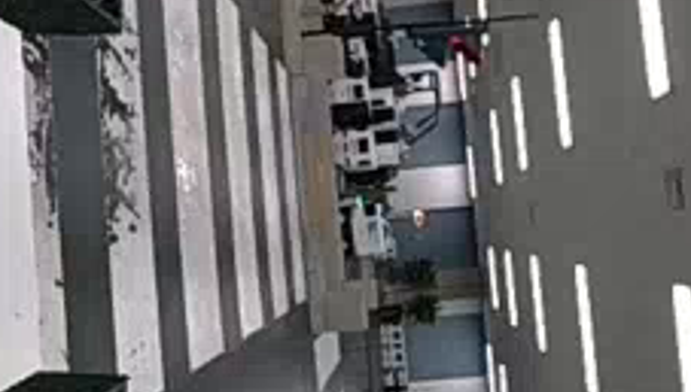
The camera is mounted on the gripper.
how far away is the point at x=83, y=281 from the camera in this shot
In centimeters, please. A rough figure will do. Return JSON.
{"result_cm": 219}
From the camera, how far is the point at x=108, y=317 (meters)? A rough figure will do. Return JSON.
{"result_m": 2.32}
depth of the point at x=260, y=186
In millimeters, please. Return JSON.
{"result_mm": 4850}
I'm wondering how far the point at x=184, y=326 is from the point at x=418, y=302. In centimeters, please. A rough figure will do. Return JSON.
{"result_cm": 1140}
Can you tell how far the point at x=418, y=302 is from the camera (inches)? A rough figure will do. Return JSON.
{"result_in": 555}
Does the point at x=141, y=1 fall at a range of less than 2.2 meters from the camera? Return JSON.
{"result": false}
